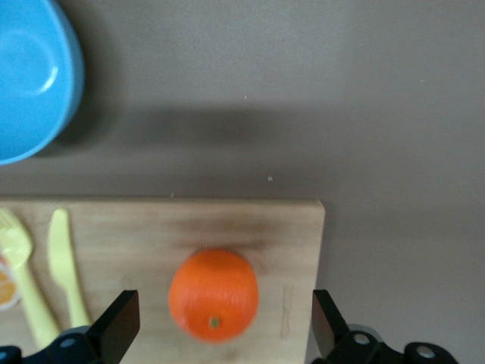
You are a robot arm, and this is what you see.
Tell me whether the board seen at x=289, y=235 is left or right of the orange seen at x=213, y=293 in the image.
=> right
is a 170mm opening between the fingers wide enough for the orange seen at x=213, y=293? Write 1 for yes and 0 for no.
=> 1
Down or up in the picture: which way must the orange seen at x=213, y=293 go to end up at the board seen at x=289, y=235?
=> up
